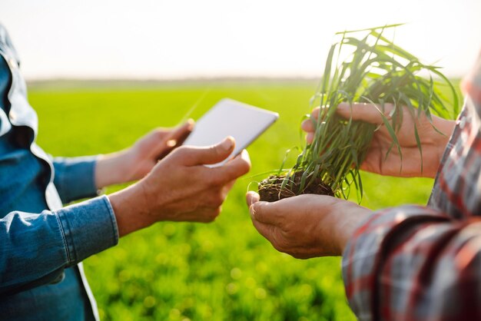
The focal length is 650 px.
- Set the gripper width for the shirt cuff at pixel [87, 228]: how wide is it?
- Approximately 9.3 cm
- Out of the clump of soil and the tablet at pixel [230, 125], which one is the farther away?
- The tablet
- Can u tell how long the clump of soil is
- Approximately 9.2 cm
